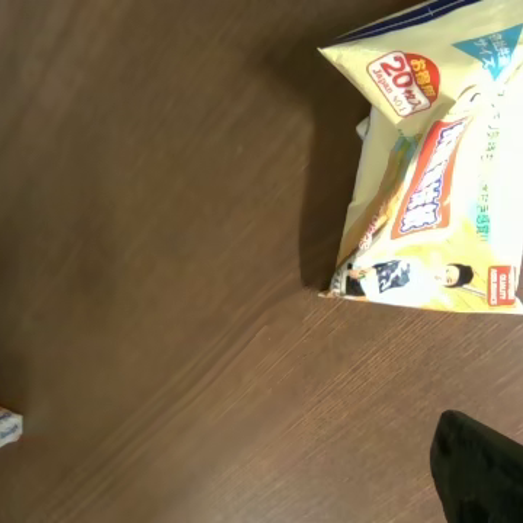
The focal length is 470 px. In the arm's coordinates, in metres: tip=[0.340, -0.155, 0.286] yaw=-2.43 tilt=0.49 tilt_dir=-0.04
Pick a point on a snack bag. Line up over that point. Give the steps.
Snack bag: pixel (446, 64)
Spot straight below the gripper: (337, 276)
Offset right in the image ≈ 0.056 m
Offset up in the image ≈ 0.120 m
Image right, in the arm's axes = (cos(yaw), sin(yaw)) = (cos(-2.43), sin(-2.43)) = (-0.757, -0.653)
Image up, in the arm's axes = (-sin(yaw), cos(yaw)) = (0.653, -0.757)
Move = offset right * image right + offset up * image up = 0.056 * (-0.757, -0.653) + 0.120 * (0.653, -0.757) = (0.036, -0.127) m
Goal = tip + move = (0.340, -0.155) + (0.036, -0.127) = (0.376, -0.282) m
Length of the move = sqrt(0.036^2 + (-0.127)^2) = 0.132 m
Lined up already (within 0.02 m)? 0.132 >= 0.02, so no
